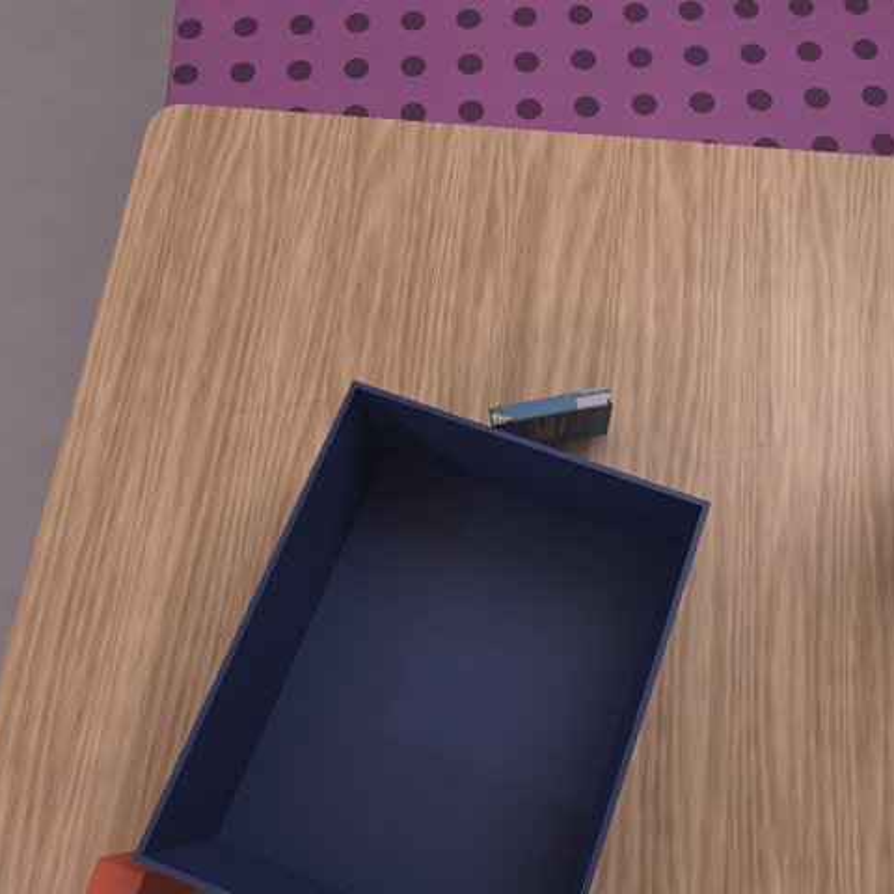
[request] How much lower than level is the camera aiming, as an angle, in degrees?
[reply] about 70 deg
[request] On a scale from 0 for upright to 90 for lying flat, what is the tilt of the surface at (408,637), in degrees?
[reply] about 90 deg
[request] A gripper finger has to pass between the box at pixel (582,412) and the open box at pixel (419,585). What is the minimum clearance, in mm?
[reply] about 13 mm
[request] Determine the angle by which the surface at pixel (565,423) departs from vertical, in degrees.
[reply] about 0 deg
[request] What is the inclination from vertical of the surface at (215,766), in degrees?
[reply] about 0 deg
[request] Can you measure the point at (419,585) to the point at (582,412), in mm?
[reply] about 106 mm
